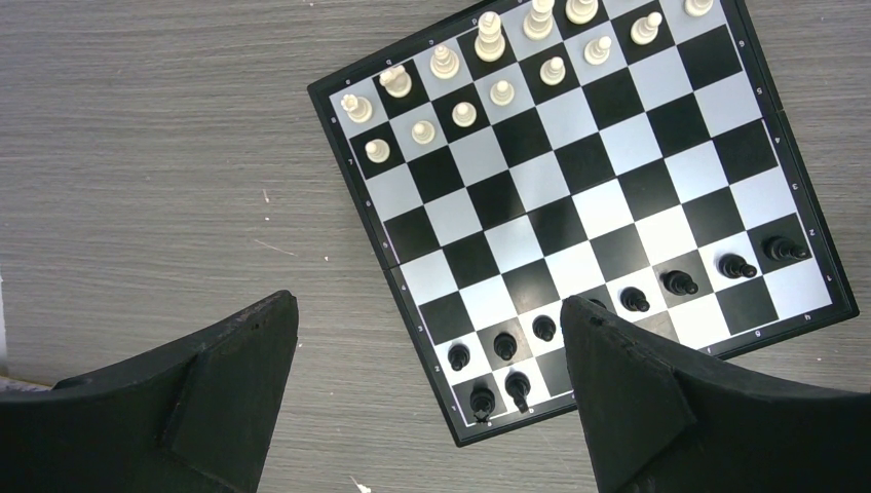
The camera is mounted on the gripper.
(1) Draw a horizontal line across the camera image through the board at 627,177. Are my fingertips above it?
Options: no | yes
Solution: no
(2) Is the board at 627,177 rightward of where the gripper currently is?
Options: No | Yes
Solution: Yes
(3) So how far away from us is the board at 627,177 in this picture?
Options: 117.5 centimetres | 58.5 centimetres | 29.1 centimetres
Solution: 29.1 centimetres
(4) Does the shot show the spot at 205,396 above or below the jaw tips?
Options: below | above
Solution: below
